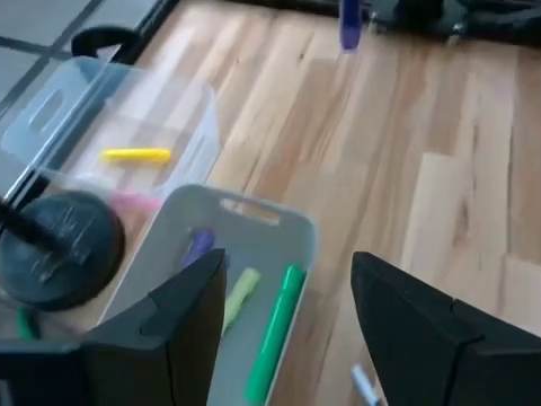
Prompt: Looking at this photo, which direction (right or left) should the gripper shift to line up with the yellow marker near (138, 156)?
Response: left

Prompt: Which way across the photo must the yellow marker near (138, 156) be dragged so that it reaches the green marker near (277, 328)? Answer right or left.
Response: right

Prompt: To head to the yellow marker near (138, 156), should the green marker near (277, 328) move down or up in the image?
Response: up

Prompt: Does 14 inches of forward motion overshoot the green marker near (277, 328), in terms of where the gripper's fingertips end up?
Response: yep

